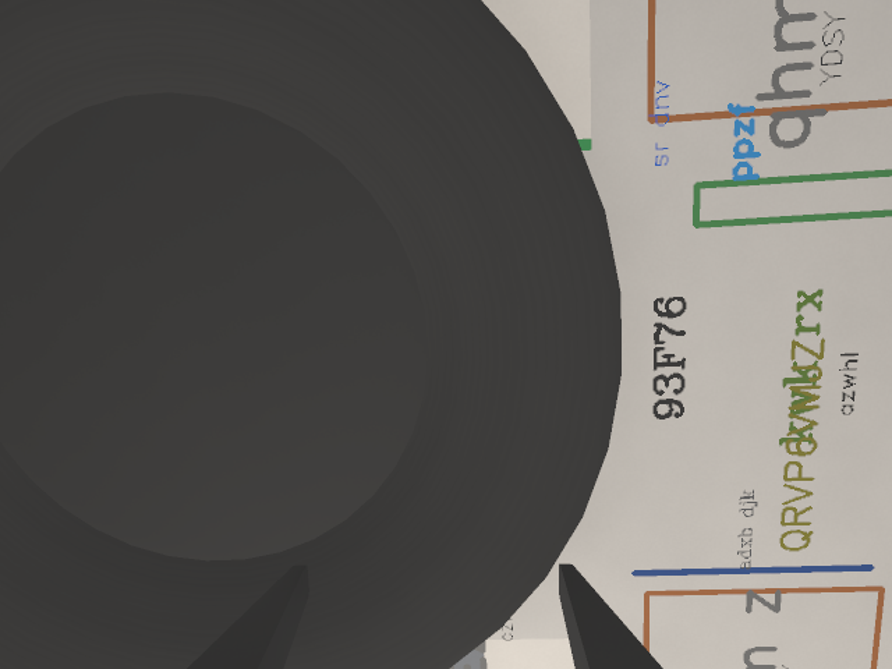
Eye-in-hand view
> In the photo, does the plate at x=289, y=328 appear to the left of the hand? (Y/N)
Y.
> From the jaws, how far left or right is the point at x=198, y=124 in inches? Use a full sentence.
The TCP must translate sideways to align with the point at x=198, y=124, by 2.4in to the left.
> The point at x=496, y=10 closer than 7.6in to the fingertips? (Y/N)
Y.
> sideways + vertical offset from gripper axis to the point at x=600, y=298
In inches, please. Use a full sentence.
To aim the arm at the point at x=600, y=298, jog it 1.6in to the right and 3.0in up.
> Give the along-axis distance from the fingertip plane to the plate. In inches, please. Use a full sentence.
The forward distance from the fingertips along the gripper's axis to the plate is 0.8in.
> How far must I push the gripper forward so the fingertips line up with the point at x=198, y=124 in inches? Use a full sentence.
Projected onto the approach axis, the distance from the fingertips to the point at x=198, y=124 comes to 0.8in.
